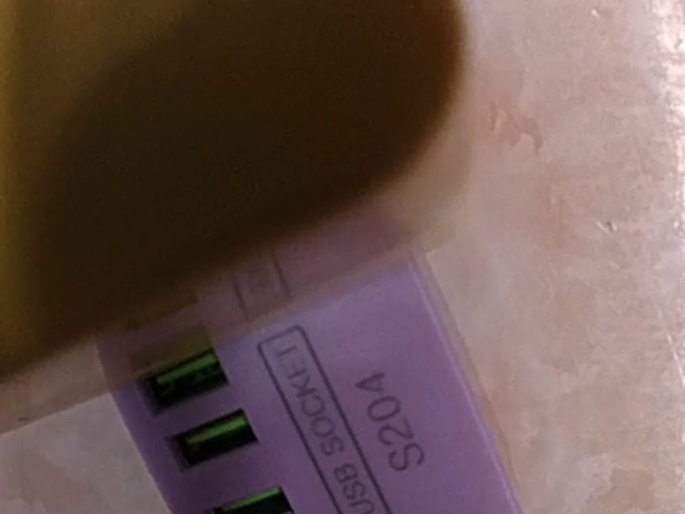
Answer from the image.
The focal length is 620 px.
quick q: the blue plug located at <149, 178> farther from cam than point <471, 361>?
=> Not found
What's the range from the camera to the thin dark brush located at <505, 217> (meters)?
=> Thin dark brush not found
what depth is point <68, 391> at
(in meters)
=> Roughly 0.120 meters
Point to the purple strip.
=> <349, 467>
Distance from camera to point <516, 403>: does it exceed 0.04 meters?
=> Yes
